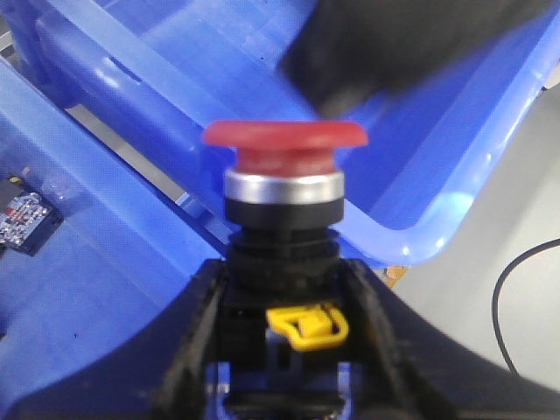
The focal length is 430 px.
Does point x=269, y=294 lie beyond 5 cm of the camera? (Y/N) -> Y
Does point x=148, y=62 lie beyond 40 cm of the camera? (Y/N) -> N
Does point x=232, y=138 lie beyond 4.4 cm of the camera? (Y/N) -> Y
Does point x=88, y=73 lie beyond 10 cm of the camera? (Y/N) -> Y
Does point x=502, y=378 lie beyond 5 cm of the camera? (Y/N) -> Y
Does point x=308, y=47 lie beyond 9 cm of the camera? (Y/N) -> Y
